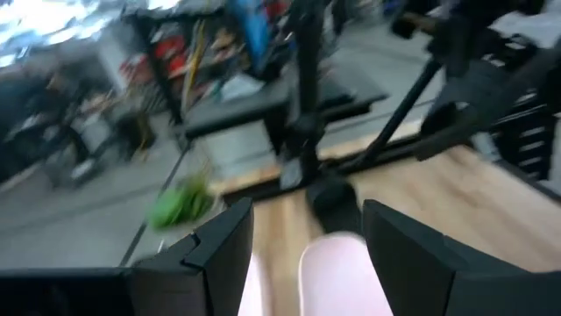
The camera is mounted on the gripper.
sensor-to-surface at (79, 289) distance - 3.6cm
the surface at (301, 125) distance from viewpoint - 63.0cm
closer one (the surface at (280, 47), the surface at (144, 44)) - the surface at (144, 44)
